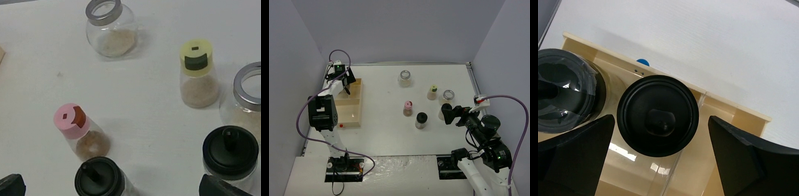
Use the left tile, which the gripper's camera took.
Operator: Is the yellow-green jar seen at (197, 72) found on the right side of the jaws from the camera's view?
Robot: Yes.
Operator: After a 10 cm push forward along its pointing axis, is the end effector still shy of the pink jar seen at (74, 128)?
Robot: Yes.
Operator: so is the pink jar seen at (74, 128) left of the tool tip or what
Robot: Yes.
